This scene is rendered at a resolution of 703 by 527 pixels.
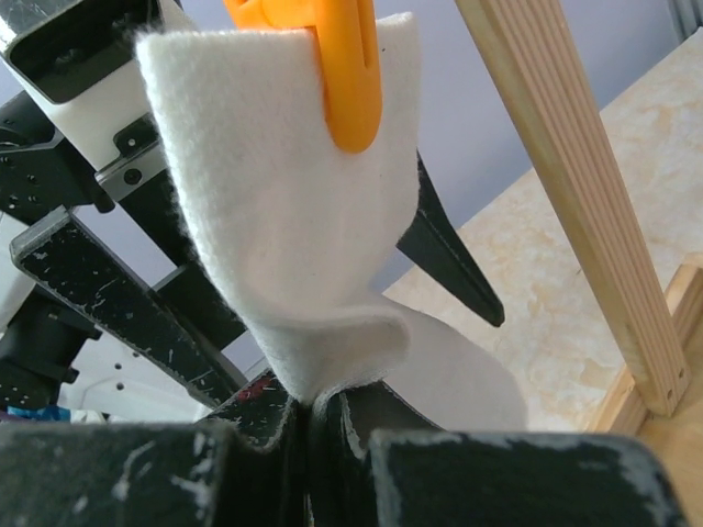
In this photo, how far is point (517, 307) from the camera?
1.896ft

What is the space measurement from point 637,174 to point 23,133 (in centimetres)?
63.3

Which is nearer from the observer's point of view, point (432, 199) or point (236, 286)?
point (236, 286)

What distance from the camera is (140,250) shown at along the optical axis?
68.5 cm

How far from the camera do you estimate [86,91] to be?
0.486 ft

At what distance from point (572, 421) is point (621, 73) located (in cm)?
56.7

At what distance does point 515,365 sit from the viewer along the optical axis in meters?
0.530

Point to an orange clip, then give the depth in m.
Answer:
(350, 77), 0.081 m

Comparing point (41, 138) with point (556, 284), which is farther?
point (556, 284)

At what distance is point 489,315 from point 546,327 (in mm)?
395

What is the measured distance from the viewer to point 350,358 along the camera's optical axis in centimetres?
9.2

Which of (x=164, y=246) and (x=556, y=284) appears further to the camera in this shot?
(x=556, y=284)

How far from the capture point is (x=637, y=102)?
0.672 metres

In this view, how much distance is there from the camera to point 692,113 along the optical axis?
0.600m

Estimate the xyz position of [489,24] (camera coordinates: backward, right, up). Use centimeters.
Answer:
(-21.9, 6.3, 10.9)

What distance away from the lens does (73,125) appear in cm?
15.3

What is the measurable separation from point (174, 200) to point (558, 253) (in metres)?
0.525

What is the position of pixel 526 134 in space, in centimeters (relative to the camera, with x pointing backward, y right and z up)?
(-25.5, 9.3, 6.8)
